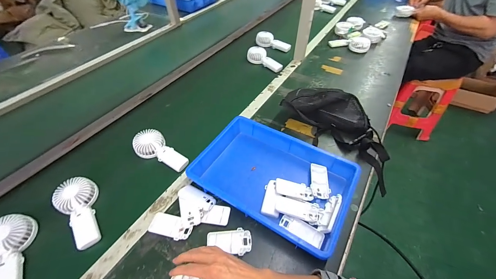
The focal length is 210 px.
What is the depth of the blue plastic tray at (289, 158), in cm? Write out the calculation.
Edges: (191, 163), (335, 247)
Physical size: about 42.0 cm
Apparent size = sqrt((335 - 191)^2 + (247 - 163)^2) = 167 px
Distance from the camera = focal length * physical size / apparent size = 210 * 42.0 / 167 = 52.8 cm
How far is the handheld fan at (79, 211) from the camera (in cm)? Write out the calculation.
Edges: (79, 176), (79, 250)
Physical size: about 17.7 cm
Apparent size = 250 - 176 = 74 px
Distance from the camera = focal length * physical size / apparent size = 210 * 17.7 / 74 = 50.2 cm
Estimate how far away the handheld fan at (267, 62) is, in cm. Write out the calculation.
Edges: (247, 51), (282, 65)
Physical size: about 17.2 cm
Apparent size = sqrt((282 - 247)^2 + (65 - 51)^2) = 38 px
Distance from the camera = focal length * physical size / apparent size = 210 * 17.2 / 38 = 95.1 cm
